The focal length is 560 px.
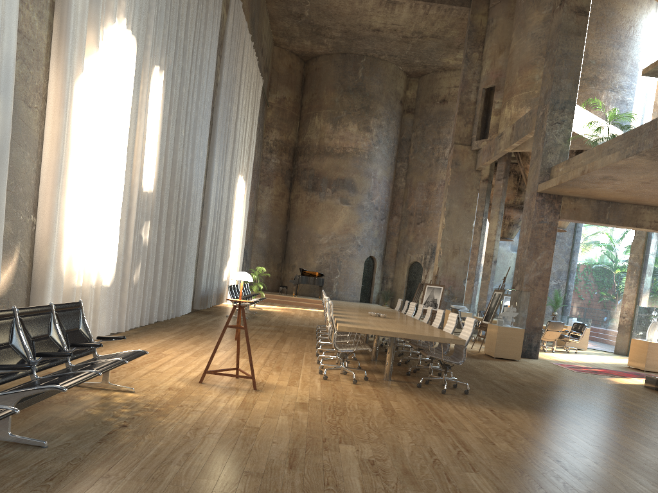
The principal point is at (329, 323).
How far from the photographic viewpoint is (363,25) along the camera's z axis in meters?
22.8

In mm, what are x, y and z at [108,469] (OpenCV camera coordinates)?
(-1356, 903, 3470)

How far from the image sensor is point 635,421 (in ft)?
23.2

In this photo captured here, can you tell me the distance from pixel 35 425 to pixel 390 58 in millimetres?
25585

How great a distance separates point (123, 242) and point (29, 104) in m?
2.93

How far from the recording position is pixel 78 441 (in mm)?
3903

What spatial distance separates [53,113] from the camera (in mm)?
6198

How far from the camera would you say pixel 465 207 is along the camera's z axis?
65.3ft

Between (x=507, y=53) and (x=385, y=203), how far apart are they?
9708 mm

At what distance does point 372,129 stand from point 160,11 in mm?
18063

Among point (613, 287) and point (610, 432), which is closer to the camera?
point (610, 432)

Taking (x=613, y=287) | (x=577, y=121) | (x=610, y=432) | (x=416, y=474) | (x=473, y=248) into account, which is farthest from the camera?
(x=613, y=287)

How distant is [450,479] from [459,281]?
16.7m

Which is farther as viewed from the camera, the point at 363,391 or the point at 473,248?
the point at 473,248

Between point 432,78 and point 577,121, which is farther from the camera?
point 432,78

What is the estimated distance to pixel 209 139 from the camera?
1456 centimetres

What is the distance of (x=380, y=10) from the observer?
2132cm

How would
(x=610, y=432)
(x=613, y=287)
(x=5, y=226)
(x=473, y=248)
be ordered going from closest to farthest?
(x=5, y=226)
(x=610, y=432)
(x=473, y=248)
(x=613, y=287)

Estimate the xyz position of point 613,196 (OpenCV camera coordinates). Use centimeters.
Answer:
(626, -279, 1242)

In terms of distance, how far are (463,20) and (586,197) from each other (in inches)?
472

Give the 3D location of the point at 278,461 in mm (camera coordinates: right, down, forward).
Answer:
(-355, 981, 3978)

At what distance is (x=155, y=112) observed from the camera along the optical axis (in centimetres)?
948

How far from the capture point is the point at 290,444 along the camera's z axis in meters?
4.42
